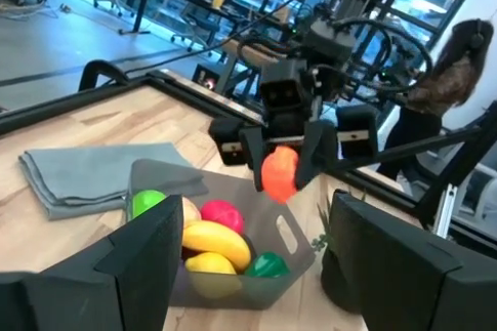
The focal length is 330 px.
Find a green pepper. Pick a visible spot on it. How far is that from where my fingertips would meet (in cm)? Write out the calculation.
Where the fingertips would meet: at (254, 208), depth ≈ 11.0 cm
Green pepper: at (268, 264), depth ≈ 35.8 cm
Ahead = object depth - fingertip depth = 35.8 - 11.0 = 24.8 cm
Right of the fingertips ≈ 3.9 cm
Down from the fingertips ≈ 10.5 cm
Straight-line distance = √(ahead² + right² + down²) = √(24.8² + 3.9² + 10.5²) = 27.2 cm
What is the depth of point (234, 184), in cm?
43.4
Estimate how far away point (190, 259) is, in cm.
34.5
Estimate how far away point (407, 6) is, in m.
3.872
